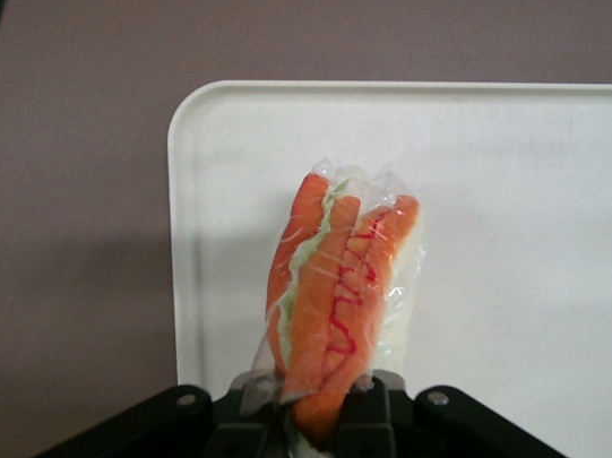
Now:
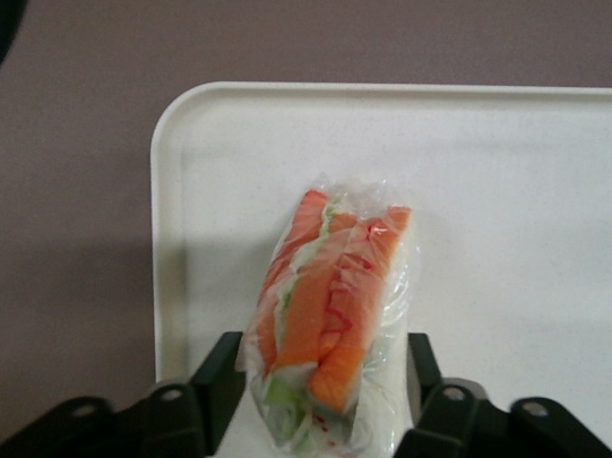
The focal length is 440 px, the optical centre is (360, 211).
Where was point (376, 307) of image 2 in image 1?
moved
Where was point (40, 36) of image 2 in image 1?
[64, 43]
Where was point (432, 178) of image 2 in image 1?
[412, 162]
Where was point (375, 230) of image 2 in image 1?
moved
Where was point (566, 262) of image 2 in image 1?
[529, 234]
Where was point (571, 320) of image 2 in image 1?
[534, 284]
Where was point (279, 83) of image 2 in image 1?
[278, 81]
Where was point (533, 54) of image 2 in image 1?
[499, 53]
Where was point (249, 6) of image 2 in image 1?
[249, 13]
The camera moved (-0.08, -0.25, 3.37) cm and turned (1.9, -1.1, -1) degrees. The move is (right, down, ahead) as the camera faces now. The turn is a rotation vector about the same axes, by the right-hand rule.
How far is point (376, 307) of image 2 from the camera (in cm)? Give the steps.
Same point in image 1: it moved, so can't triangulate
Estimated depth ≈ 14.1 cm
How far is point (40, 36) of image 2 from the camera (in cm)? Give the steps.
Same point in image 1: (64, 43)
Lens distortion: small
Corrected for the turn = (64, 43) rotated by (-1.9, 1.1, 1) degrees = (82, 57)
Shift in x = 82 - 40 = 42 px
Pixels from centre = 82 - 360 = -278 px
Depth = (focal length × move right - pixels from centre × move ahead) / shift = (440 × (-0.08) - (-278) × 3.37) / 42 = (-35.2 - (-936.86)) / 42 = 901.66 / 42 = 21.5 cm
